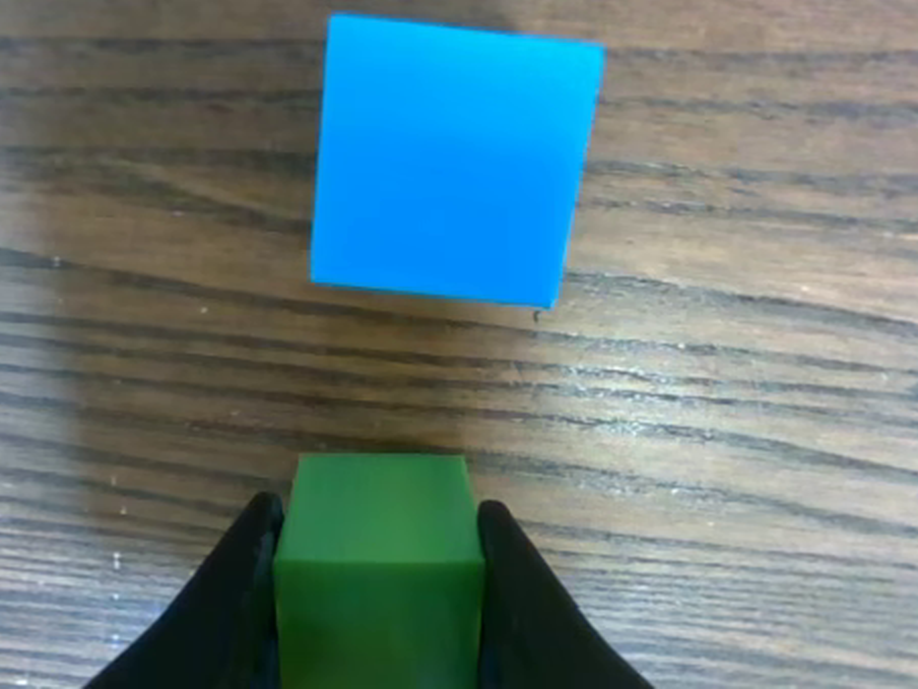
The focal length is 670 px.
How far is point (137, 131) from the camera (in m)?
0.091
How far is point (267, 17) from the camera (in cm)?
8.6
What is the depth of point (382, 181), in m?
0.068
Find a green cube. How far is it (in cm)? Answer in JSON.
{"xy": [376, 568], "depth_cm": 7.7}
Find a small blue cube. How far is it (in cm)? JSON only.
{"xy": [457, 110], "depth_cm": 6.6}
